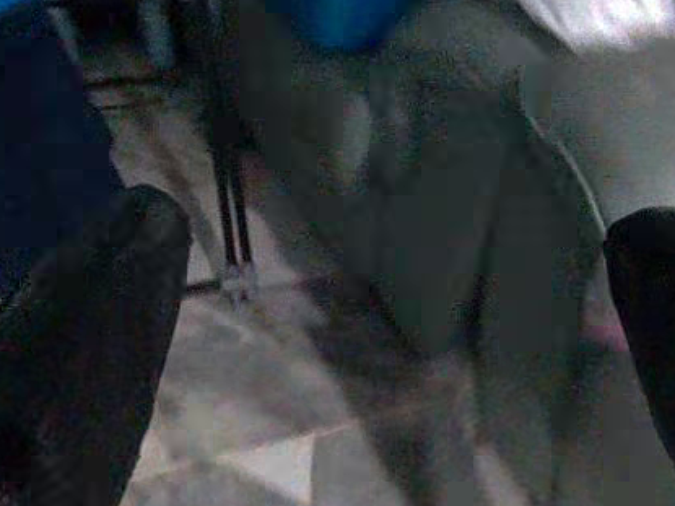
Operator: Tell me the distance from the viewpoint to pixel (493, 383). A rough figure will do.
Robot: ~79 cm
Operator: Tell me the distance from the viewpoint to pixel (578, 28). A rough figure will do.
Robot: ~58 cm
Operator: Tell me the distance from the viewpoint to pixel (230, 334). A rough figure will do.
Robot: ~106 cm
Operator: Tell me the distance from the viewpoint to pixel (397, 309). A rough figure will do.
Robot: ~97 cm
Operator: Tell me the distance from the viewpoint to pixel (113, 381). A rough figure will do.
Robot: ~8 cm
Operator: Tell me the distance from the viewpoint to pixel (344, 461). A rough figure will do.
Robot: ~90 cm
